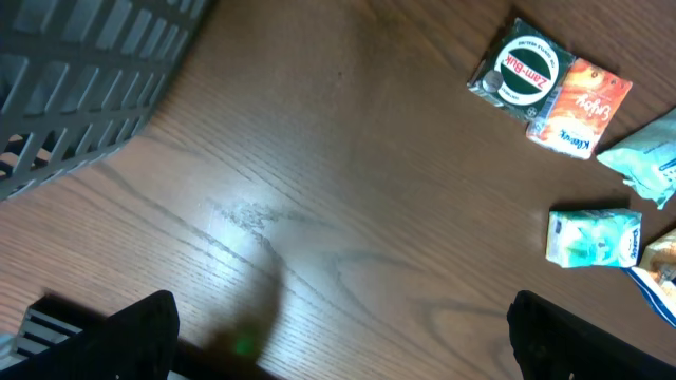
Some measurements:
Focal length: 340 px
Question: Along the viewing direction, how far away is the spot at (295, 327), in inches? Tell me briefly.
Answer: Close to 14.2 inches.

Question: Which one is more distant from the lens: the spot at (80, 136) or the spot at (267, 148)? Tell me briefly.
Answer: The spot at (267, 148) is farther.

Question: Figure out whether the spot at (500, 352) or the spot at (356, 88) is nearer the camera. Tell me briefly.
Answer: The spot at (356, 88), it seems.

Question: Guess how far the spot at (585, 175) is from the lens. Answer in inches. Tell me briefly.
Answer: Depth: 13.2 inches.

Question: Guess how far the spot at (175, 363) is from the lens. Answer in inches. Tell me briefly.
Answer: It's roughly 13.9 inches from the lens.

